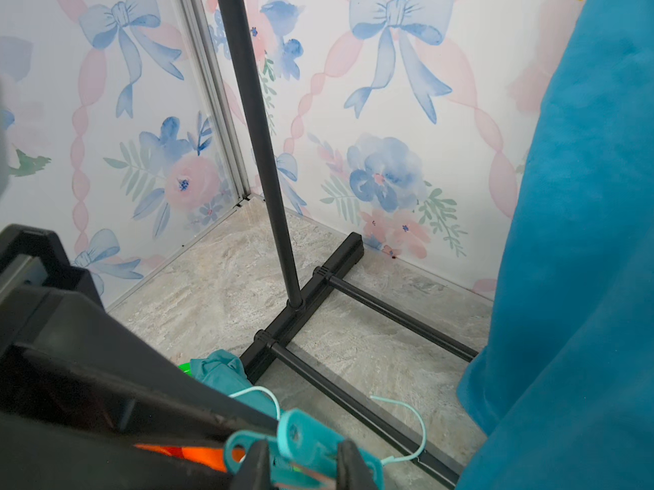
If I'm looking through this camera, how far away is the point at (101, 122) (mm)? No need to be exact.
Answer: 585 mm
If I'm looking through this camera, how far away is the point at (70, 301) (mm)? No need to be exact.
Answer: 93 mm
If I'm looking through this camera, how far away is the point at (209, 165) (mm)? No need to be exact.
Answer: 799 mm
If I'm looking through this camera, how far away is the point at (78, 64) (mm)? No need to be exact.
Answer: 533 mm
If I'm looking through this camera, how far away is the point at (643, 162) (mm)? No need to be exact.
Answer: 257 mm
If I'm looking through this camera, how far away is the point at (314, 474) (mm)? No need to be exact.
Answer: 93 mm
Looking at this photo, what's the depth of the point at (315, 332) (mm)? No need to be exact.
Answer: 566 mm
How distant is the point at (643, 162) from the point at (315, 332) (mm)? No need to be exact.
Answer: 439 mm
